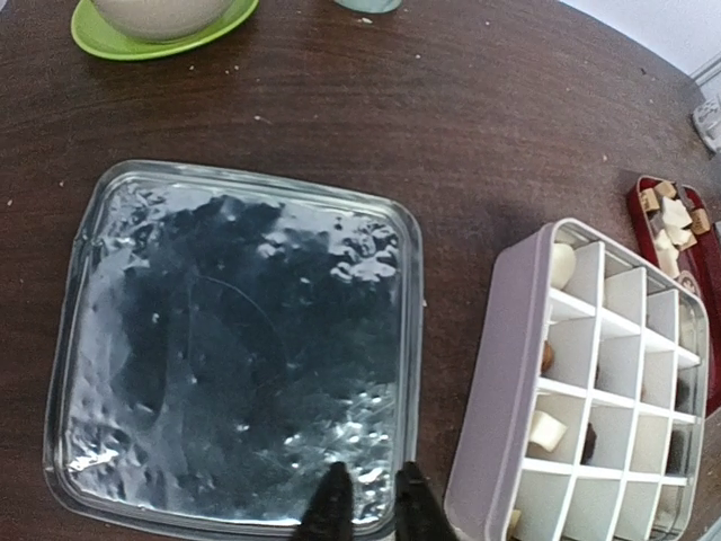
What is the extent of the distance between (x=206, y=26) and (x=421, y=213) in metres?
0.194

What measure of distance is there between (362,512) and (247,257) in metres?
0.146

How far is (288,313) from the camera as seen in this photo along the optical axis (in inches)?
7.51

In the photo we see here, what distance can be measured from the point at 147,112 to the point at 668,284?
37.4 cm

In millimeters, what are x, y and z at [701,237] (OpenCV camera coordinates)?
(389, -52, 327)

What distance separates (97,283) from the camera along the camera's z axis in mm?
165

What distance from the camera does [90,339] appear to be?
6.19 inches

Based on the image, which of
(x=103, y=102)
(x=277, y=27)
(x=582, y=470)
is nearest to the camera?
(x=582, y=470)

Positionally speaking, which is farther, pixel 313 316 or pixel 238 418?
pixel 313 316

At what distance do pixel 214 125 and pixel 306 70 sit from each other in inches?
3.09

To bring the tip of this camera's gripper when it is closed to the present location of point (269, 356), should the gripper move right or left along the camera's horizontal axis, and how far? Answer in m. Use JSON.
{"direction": "left", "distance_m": 0.051}

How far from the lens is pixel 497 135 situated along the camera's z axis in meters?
0.267

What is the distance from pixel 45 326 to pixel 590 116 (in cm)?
47.4

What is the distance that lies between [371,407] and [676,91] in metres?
0.697

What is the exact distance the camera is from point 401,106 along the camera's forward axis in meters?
0.248

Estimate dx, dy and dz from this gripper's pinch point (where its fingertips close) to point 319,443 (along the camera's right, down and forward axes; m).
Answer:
(-0.027, 0.028, 0.084)

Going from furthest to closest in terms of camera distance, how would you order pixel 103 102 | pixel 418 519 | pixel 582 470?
pixel 103 102, pixel 582 470, pixel 418 519

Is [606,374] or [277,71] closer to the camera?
[606,374]

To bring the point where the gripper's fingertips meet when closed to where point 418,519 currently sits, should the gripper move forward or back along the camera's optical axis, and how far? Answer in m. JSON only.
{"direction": "back", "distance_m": 0.028}

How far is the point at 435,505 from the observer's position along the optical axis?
0.229 ft

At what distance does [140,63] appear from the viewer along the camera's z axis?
0.667 ft

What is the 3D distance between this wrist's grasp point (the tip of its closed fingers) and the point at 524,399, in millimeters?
95

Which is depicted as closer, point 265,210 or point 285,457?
point 285,457

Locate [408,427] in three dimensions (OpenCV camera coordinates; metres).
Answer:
(0.020, 0.077, 0.190)

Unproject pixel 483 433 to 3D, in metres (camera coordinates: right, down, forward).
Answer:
(0.058, 0.077, 0.177)

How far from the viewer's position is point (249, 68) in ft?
0.735

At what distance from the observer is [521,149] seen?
27.0 centimetres
